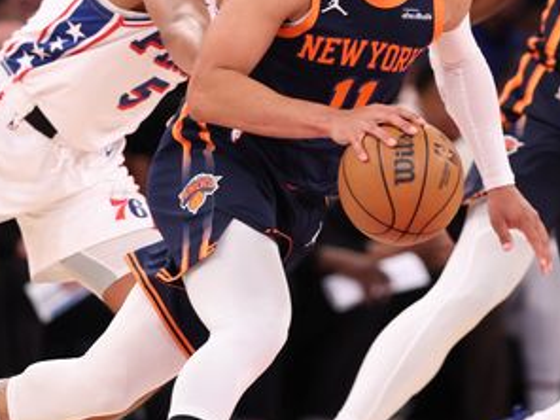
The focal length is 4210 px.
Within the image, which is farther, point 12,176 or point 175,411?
point 12,176

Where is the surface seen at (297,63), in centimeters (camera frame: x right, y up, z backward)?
(4, 33, -953)

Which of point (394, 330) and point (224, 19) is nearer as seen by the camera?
point (224, 19)

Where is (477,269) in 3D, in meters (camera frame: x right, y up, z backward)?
(0.53, -0.16, -11.31)

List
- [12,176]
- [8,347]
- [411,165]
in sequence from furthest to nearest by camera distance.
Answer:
[8,347] → [12,176] → [411,165]

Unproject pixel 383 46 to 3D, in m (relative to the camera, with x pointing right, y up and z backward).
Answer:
(0.23, 0.37, -9.55)

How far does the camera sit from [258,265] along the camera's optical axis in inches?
371

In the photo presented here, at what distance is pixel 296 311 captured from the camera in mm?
17567

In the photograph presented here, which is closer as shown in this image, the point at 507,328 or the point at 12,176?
the point at 12,176

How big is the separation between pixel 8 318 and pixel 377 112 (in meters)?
8.05

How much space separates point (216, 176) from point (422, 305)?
187 centimetres

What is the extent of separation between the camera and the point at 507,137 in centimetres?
1162

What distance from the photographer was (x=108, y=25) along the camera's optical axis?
1049 centimetres

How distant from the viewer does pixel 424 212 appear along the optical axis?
362 inches

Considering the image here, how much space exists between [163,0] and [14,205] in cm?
121

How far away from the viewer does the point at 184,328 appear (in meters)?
9.71

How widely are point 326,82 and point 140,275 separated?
669 mm

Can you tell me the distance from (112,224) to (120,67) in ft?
1.64

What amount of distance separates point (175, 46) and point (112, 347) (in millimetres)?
748

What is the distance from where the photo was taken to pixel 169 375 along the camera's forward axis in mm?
9858

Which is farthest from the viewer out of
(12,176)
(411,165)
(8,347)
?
(8,347)

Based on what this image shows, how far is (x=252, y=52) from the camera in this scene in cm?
920

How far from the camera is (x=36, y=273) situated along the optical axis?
36.6 ft
